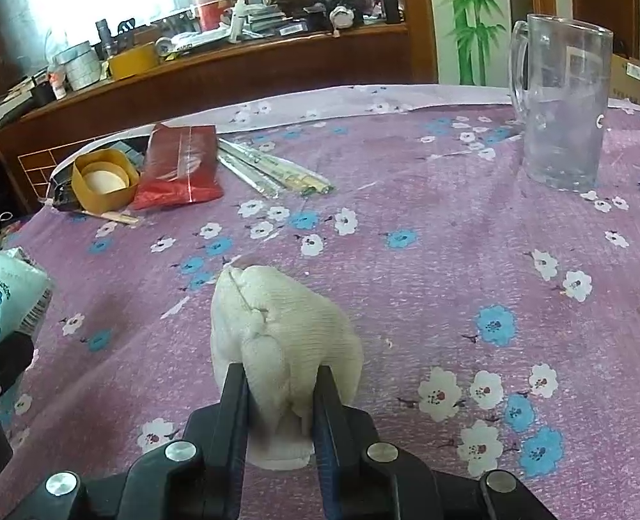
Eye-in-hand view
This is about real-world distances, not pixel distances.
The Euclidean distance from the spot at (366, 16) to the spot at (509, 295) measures 63.6 cm.
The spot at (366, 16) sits 63.9 cm from the camera.
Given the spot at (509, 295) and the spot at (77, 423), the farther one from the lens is the spot at (509, 295).
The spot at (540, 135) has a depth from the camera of 30.5 cm.
